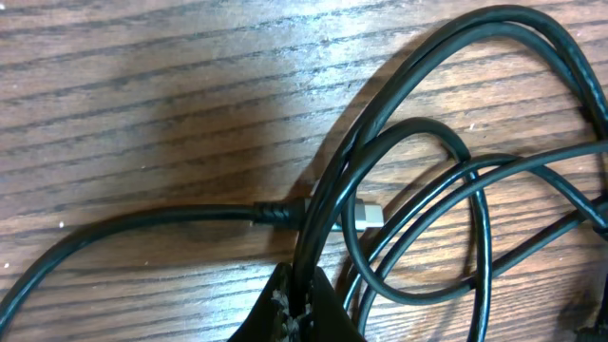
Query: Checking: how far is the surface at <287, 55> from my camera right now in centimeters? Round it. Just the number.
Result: 9
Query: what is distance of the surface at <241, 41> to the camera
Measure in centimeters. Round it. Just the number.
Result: 9
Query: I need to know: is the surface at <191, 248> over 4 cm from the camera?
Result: yes
